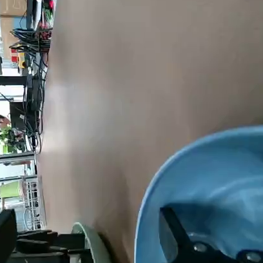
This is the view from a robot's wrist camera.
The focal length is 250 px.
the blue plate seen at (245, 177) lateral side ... Right
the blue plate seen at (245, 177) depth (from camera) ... 10.7 centimetres
